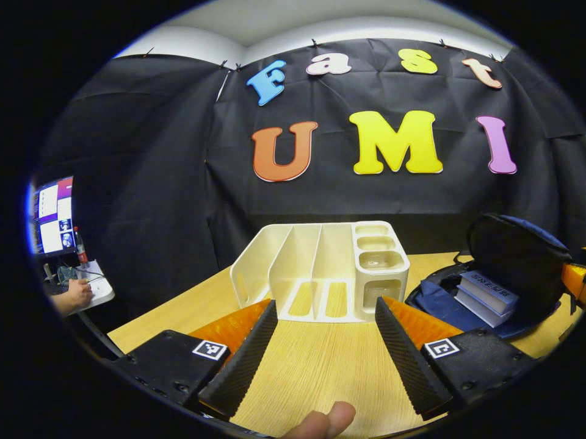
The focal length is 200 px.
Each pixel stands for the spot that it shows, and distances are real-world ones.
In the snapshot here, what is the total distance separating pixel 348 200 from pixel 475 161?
0.550 m

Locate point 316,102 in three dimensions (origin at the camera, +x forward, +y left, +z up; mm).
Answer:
(698, -78, 581)

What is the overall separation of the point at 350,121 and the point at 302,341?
814mm

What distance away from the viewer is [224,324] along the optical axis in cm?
10.1

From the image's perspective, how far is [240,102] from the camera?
804 mm

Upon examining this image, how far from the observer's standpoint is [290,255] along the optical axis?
1.591 feet

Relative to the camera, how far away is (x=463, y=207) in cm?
50.0

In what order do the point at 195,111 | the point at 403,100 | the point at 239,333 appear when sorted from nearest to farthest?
the point at 239,333
the point at 403,100
the point at 195,111

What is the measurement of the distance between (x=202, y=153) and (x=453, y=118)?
1.139 meters

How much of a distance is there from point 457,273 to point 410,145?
0.534 metres

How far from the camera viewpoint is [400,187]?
1.998 feet

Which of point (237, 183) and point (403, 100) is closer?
point (403, 100)

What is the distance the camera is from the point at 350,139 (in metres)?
0.665

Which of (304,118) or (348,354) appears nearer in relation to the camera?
(348,354)

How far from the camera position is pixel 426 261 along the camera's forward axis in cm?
52.4

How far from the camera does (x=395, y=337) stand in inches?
3.20

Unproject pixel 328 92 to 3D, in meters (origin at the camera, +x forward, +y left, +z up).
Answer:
(0.668, -0.127, 0.639)

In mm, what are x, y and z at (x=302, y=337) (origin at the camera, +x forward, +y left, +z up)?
(291, -7, -243)

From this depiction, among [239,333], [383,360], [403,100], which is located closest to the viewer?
[239,333]

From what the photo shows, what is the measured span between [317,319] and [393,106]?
84.9cm

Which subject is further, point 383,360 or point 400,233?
point 400,233

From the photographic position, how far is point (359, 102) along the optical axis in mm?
623

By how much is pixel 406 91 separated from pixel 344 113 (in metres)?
0.301
